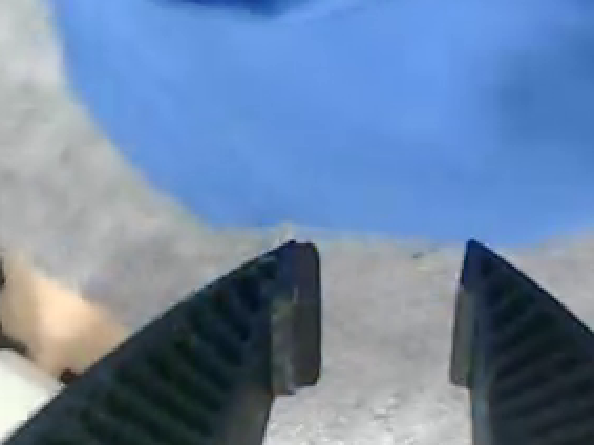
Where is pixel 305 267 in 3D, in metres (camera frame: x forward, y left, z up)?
(0.132, -0.001, -0.006)

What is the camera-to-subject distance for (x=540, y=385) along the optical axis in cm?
10.2

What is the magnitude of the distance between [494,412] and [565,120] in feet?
0.228

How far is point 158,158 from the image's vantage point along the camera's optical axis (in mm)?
179

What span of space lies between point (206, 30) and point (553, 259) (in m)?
0.075

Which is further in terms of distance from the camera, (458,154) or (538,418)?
(458,154)

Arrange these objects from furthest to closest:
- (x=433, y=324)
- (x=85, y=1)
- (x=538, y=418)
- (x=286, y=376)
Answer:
1. (x=433, y=324)
2. (x=85, y=1)
3. (x=286, y=376)
4. (x=538, y=418)

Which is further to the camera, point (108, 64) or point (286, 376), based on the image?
point (108, 64)

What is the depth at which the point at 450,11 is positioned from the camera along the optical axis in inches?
5.73

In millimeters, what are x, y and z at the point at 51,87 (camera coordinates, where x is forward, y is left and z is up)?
(175, 44, 25)

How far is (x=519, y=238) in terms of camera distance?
6.72 inches

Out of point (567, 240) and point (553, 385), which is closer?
point (553, 385)

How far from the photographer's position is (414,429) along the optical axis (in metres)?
0.213

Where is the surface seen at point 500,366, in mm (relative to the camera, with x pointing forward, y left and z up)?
(106, -23, -16)

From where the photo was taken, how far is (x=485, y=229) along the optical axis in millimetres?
172

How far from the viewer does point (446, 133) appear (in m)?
0.161

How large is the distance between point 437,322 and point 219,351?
87mm

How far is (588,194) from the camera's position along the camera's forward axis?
161mm

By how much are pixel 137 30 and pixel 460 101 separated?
0.056 metres

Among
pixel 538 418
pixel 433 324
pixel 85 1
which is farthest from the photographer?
pixel 433 324

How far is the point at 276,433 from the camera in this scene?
0.725 feet

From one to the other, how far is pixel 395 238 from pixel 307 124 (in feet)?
0.095

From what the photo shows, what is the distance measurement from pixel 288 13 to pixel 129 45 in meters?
0.030
